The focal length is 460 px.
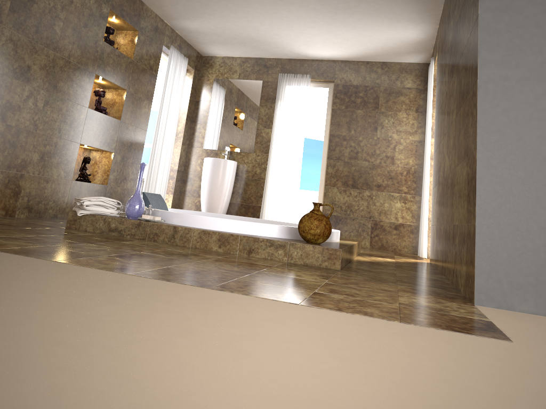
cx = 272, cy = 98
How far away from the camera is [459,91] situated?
3.02 metres

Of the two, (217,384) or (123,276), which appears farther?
(123,276)

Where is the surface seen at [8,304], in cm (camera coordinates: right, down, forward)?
(-65, 50, 112)

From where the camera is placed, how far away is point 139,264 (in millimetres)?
2024

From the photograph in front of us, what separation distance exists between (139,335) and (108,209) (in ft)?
8.62

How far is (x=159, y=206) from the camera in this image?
4.32 metres

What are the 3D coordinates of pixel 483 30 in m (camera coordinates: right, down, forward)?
(1.09, -0.35, 2.39)

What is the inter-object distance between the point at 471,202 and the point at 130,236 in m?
2.23

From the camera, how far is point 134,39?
17.6 feet

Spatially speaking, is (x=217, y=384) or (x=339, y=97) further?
(x=339, y=97)

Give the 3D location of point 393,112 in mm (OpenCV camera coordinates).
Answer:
(1616, 188, 6192)

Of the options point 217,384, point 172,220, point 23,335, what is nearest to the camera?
point 217,384

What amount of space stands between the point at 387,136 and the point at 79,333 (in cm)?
551

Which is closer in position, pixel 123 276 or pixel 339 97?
pixel 123 276

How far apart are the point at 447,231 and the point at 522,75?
1402 millimetres

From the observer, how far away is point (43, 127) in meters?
4.00

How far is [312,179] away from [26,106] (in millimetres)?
18840

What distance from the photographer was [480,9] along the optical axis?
242cm

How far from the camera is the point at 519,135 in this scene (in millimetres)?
2216

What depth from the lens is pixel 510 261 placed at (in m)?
2.09

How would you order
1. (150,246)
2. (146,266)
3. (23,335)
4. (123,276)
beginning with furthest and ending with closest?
(150,246) → (146,266) → (123,276) → (23,335)

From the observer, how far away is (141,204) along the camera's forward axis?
3322 mm

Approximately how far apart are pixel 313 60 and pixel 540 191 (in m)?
4.68
